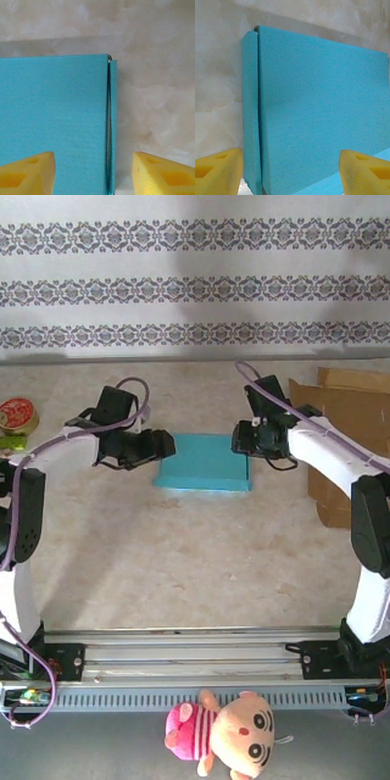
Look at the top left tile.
> How far apart sideways are the gripper tips and the box at (x=28, y=113), and in what direction?
Left by 0.057 m.
